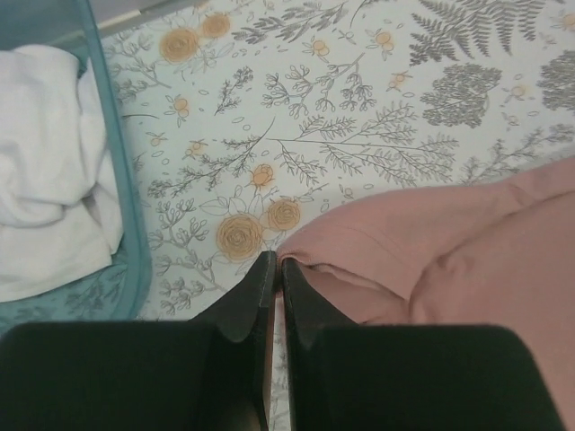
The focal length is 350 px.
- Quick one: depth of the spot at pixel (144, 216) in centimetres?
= 30.6
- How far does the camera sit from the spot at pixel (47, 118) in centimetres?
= 28.6
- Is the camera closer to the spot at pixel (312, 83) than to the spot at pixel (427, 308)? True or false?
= false
